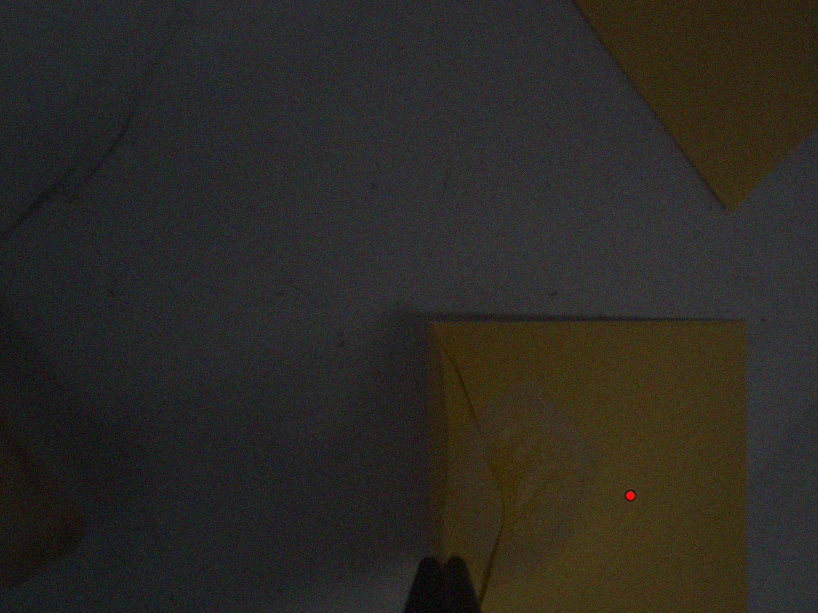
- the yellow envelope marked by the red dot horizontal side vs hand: Right.
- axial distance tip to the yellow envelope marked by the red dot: 1.4 inches.
